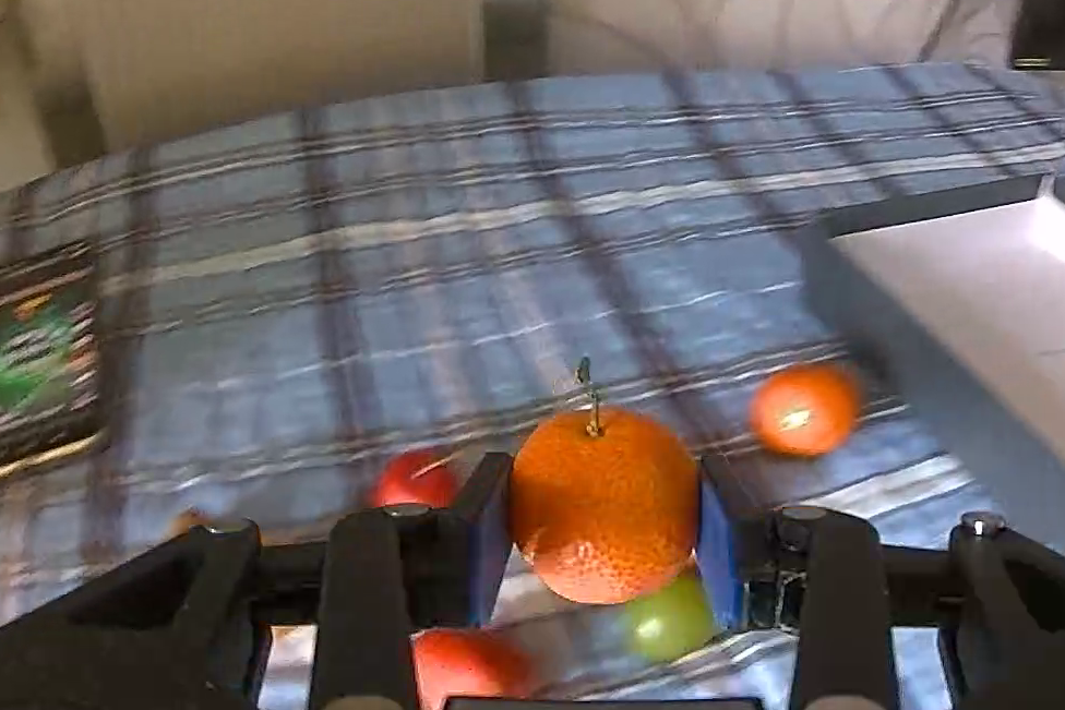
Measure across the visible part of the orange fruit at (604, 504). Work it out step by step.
Actual span: about 3.5 cm
Opposite edges: (604, 408), (604, 603)
Apparent span = 603 - 408 = 195 px
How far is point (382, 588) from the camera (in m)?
0.082
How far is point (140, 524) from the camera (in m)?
0.255
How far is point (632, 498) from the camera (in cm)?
13.1
